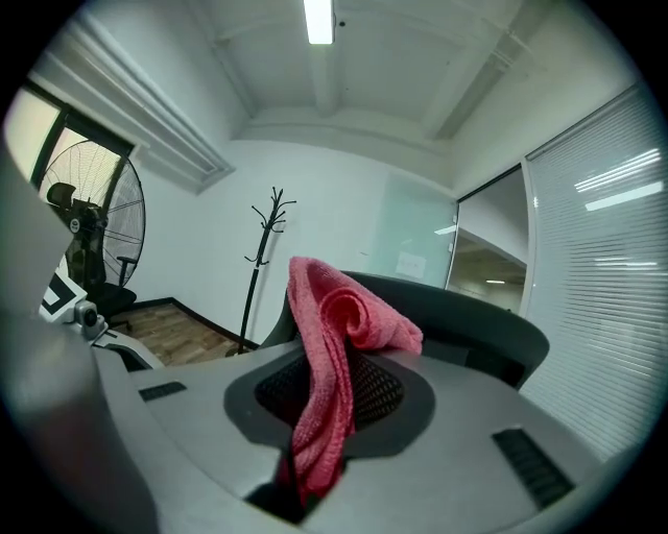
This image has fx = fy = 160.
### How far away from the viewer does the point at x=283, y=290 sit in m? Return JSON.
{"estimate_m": 1.57}

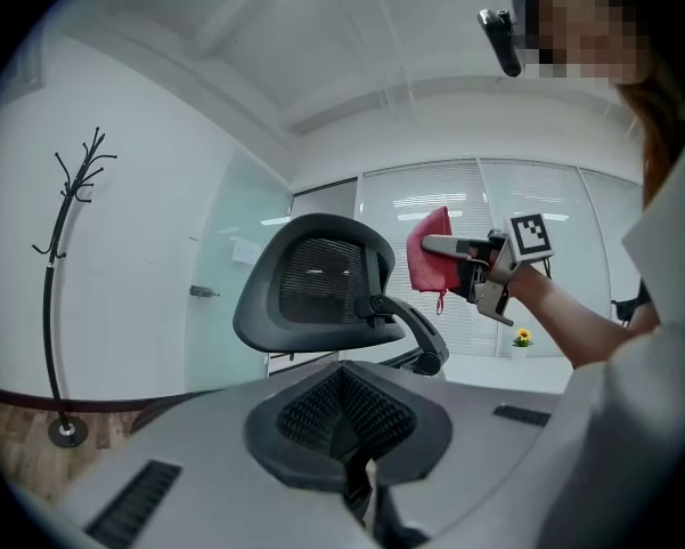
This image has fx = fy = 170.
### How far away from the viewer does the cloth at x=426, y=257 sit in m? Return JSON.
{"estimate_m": 0.27}

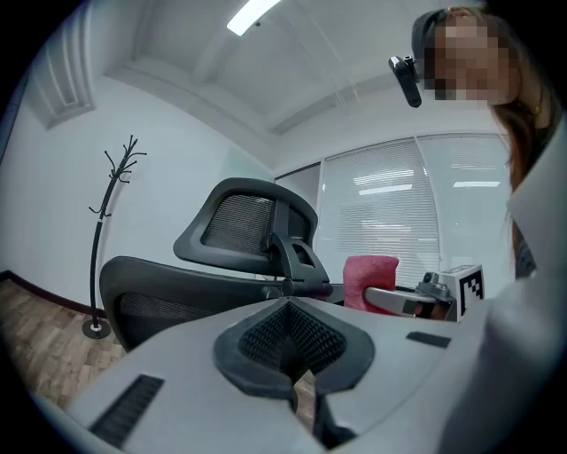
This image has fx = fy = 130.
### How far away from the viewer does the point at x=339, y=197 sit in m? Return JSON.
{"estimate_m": 1.36}

